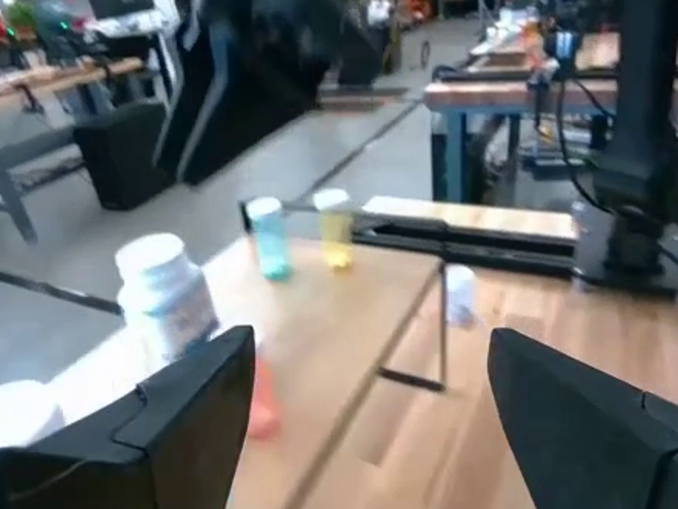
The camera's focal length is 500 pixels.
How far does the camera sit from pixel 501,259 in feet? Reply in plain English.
Its depth is about 2.1 feet.

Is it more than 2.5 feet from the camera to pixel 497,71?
Yes

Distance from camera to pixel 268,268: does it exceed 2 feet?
No

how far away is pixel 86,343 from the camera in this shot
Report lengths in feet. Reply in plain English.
Depth: 6.6 feet.

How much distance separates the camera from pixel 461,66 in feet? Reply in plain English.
5.9 feet from the camera.

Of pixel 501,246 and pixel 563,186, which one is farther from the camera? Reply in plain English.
pixel 563,186

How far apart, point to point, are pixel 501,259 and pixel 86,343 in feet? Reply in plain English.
I'd say 6.2 feet.

